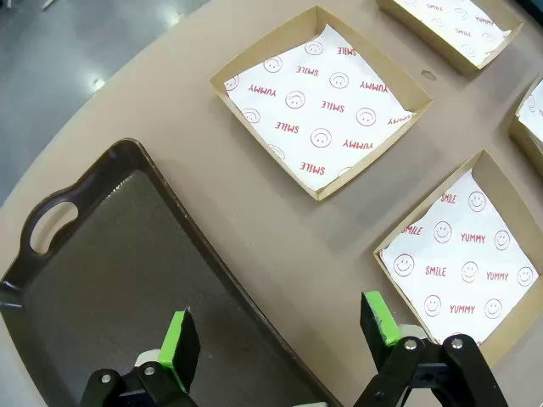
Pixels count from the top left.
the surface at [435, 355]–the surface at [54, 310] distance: 350mm
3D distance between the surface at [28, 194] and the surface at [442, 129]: 462mm
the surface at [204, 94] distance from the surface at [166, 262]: 161mm
